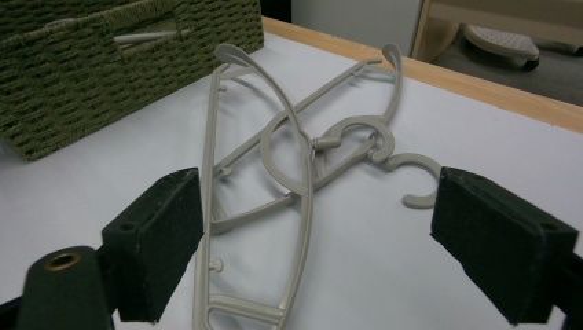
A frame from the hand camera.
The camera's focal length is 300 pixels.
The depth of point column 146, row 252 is 2.6in.
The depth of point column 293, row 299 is 8.0in.
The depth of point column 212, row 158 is 11.6in.
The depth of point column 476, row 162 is 11.6in.
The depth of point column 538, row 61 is 58.9in.
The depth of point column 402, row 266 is 9.0in.
